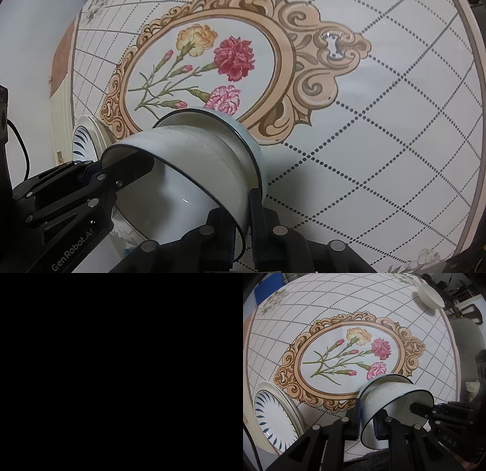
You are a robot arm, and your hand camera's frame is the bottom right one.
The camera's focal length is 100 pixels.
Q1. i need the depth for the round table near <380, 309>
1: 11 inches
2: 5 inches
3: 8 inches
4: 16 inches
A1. 3

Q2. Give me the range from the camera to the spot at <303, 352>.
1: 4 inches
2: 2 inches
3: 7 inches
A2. 3

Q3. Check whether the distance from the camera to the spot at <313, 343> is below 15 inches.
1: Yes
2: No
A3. 1

